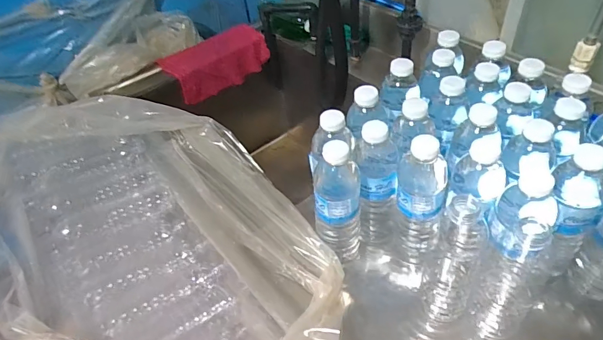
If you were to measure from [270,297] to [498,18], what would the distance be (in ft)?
2.37

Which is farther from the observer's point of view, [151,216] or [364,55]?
[364,55]

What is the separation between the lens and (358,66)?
39.37 inches

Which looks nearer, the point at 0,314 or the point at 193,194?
the point at 0,314

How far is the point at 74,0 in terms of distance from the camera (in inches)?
40.66

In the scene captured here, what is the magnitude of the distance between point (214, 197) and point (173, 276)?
18.5cm

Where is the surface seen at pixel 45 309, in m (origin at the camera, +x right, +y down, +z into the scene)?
(-0.321, 0.174, 0.526)

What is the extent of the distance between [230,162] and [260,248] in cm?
14.5

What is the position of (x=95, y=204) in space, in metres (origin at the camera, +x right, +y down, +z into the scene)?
(-0.375, 0.062, 0.764)

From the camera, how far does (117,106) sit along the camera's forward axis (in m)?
0.70

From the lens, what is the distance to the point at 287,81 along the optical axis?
1212 millimetres

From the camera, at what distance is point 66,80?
42.54 inches

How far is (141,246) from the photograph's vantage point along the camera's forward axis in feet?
2.56

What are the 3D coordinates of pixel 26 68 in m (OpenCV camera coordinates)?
(-0.692, -0.256, 1.058)

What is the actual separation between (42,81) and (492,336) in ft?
3.71

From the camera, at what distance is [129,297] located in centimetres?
66.9

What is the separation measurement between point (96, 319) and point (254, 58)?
2.474 feet

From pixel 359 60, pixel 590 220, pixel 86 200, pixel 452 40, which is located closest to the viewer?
pixel 590 220

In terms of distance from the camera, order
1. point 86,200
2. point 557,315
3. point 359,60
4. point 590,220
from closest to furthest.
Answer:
1. point 590,220
2. point 557,315
3. point 86,200
4. point 359,60

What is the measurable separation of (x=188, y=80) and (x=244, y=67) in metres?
0.17

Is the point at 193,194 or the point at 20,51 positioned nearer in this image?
the point at 193,194

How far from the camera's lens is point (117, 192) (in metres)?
0.76

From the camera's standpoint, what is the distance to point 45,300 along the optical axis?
1.732 ft
